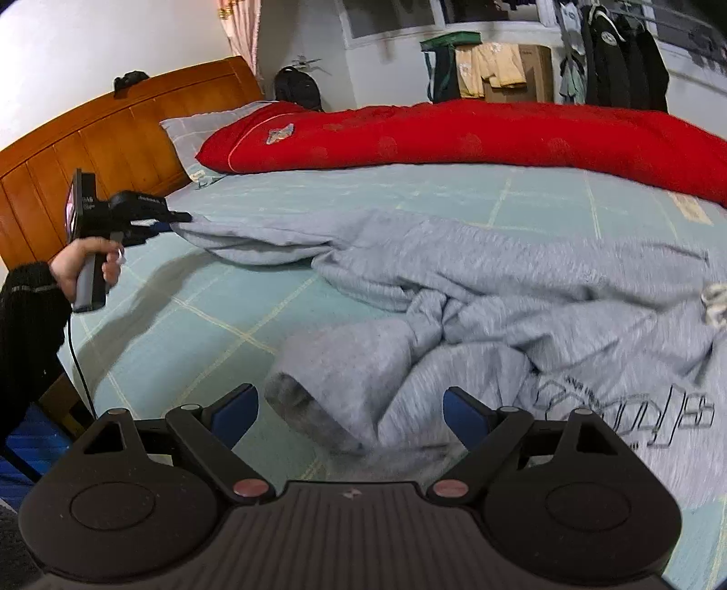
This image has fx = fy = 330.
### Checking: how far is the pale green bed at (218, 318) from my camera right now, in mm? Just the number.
396

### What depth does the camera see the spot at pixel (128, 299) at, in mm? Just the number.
512

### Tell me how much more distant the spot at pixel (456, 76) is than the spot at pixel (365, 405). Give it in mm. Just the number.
1337

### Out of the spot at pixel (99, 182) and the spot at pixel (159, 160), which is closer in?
spot at pixel (99, 182)

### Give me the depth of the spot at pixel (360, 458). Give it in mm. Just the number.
177

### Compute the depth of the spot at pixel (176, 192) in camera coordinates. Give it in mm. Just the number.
1225

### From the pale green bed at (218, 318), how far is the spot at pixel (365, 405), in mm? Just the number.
294

